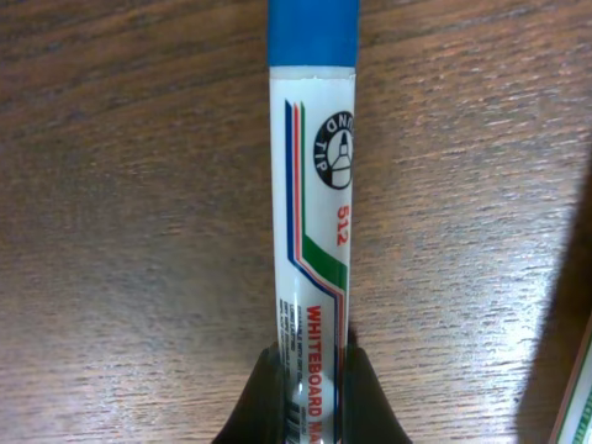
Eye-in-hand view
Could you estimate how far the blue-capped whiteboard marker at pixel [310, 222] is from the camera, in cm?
7.1 cm.
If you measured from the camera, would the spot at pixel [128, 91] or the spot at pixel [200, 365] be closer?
The spot at pixel [128, 91].
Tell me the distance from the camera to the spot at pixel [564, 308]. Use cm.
8.6 cm.
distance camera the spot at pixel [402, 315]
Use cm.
9.2 cm.
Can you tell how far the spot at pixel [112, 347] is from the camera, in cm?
10.8 cm.
